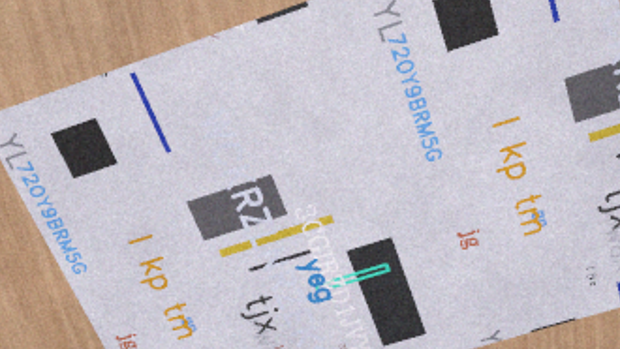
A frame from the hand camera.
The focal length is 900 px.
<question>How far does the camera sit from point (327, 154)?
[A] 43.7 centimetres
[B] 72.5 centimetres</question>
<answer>A</answer>
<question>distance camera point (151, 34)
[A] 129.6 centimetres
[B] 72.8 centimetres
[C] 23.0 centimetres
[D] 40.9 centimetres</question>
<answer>D</answer>
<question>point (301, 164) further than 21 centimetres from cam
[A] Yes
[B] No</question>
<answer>A</answer>
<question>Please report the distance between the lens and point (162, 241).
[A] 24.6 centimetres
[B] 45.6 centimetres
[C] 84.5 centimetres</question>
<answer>B</answer>
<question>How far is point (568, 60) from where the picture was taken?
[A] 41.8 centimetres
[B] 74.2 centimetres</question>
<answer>A</answer>
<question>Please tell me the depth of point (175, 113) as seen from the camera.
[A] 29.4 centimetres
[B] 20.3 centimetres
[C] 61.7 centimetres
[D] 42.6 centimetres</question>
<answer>D</answer>
